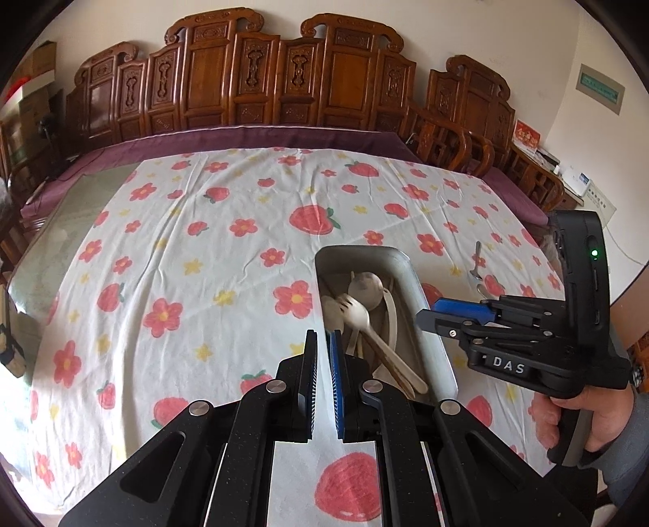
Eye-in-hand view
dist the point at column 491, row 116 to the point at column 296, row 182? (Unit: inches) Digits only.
58.2
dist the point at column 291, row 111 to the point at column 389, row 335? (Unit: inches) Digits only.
45.7
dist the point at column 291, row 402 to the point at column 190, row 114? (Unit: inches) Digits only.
53.7
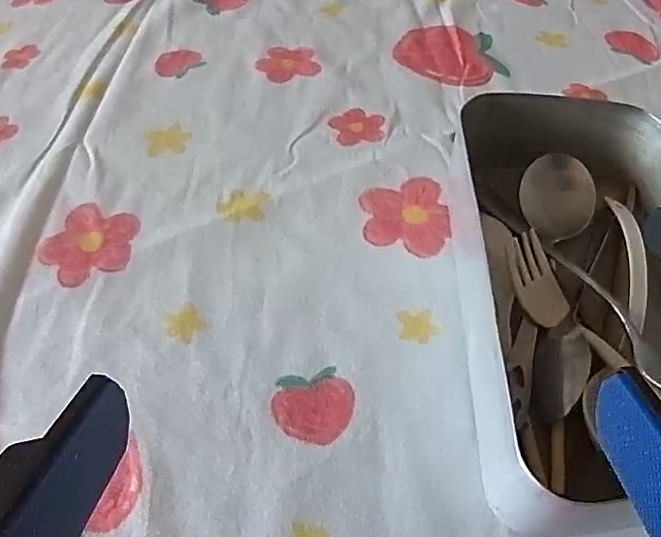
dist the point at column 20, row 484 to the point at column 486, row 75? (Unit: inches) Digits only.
15.1
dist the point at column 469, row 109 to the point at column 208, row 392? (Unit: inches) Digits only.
7.2
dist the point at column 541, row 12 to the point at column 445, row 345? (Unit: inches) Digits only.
13.2
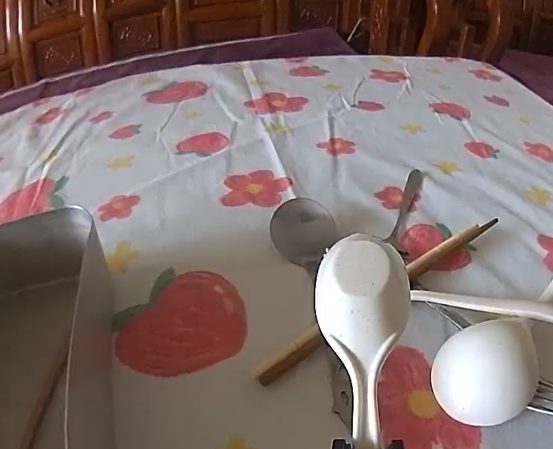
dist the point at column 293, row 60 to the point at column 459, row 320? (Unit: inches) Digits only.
19.7
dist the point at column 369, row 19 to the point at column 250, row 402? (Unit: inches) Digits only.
40.7
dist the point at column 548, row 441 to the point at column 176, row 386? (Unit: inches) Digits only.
7.4
